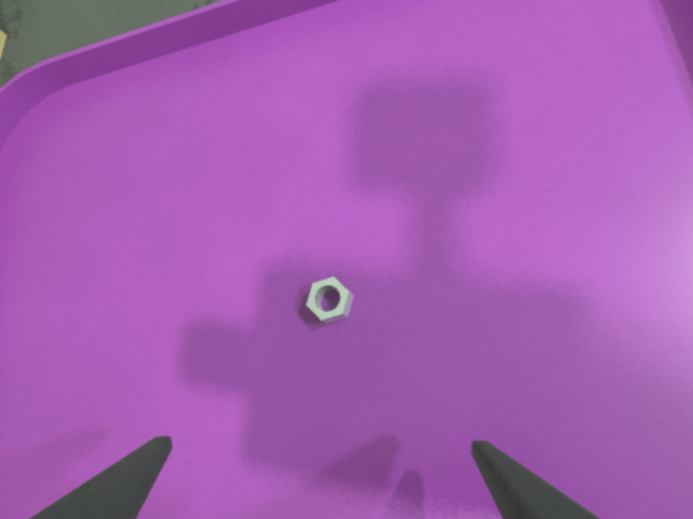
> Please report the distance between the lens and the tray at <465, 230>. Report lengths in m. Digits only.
0.17
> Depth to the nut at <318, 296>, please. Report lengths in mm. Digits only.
169
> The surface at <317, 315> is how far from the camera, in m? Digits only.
0.16
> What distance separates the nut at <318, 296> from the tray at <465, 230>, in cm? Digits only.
5
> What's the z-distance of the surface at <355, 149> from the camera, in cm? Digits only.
19
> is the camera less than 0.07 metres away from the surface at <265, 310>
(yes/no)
No.
